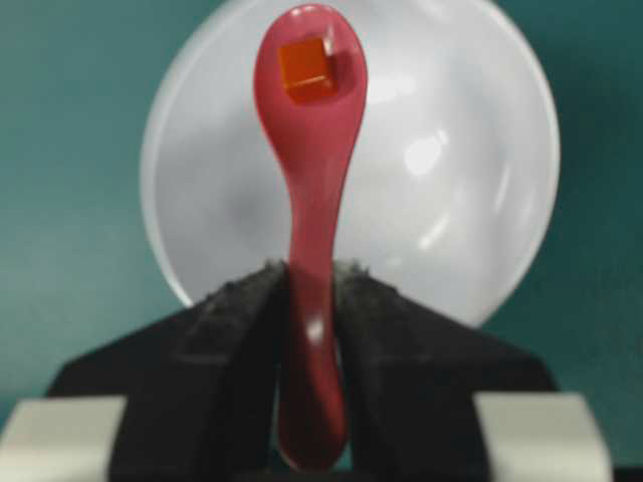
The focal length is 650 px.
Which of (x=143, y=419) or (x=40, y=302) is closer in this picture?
(x=143, y=419)

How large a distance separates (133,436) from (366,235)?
216 millimetres

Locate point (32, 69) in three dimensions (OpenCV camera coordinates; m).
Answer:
(-0.159, -0.101, 0.363)

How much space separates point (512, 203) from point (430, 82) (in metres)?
0.07

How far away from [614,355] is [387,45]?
0.515 ft

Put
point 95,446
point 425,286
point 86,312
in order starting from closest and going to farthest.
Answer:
point 95,446 → point 425,286 → point 86,312

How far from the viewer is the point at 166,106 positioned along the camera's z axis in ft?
0.83

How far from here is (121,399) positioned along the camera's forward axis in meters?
0.08

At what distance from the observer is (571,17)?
0.957ft

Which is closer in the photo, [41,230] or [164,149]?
[164,149]

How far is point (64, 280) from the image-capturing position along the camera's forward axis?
0.34 meters

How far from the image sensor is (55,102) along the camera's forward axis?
356 millimetres

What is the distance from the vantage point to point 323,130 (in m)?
0.15

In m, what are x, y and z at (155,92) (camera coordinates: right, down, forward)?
(-0.084, -0.082, 0.339)

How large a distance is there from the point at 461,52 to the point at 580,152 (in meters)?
0.07

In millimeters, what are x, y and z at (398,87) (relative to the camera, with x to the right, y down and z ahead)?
(35, -71, 284)

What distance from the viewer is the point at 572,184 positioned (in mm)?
278

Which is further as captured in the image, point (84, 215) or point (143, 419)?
point (84, 215)

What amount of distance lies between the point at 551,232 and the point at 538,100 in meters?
0.07

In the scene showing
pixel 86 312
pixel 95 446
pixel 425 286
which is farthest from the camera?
pixel 86 312

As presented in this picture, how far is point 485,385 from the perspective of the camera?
0.08m

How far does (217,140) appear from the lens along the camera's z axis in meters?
0.28

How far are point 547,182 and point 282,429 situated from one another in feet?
0.43
